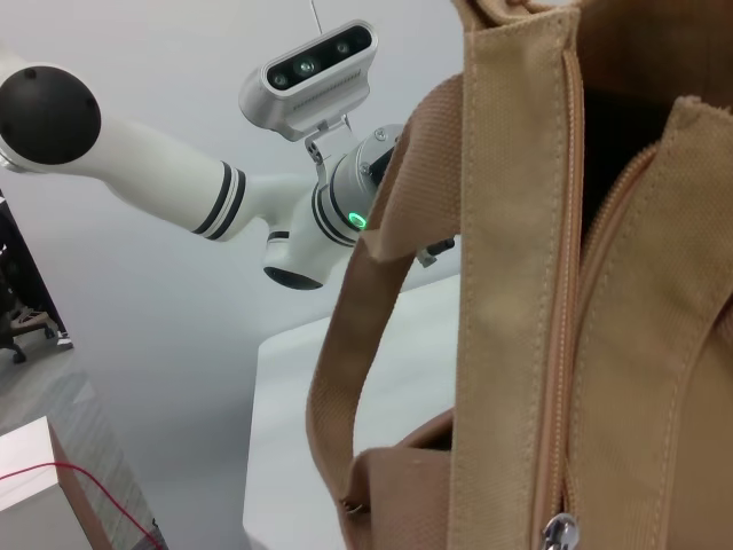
Comparing pixel (199, 92) and pixel (64, 140), the more distant object is pixel (199, 92).
Pixel (13, 355) sits 440.3 cm from the camera.
From the lens, pixel (67, 178) is about 78.8 cm away.
Pixel (128, 29) sits 76.5 cm from the camera.
Pixel (94, 528) appears at a camera distance of 135.0 cm.
The estimated depth of pixel (95, 445) from the camera is 273.6 cm.
